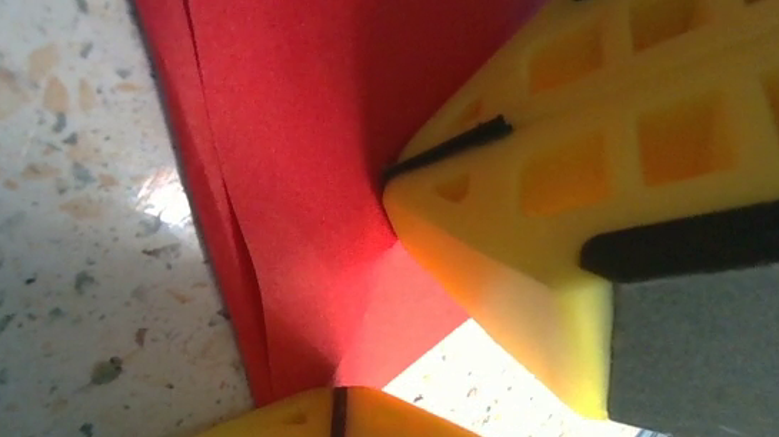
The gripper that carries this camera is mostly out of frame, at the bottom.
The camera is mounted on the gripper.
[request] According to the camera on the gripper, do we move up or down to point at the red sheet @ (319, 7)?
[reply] up
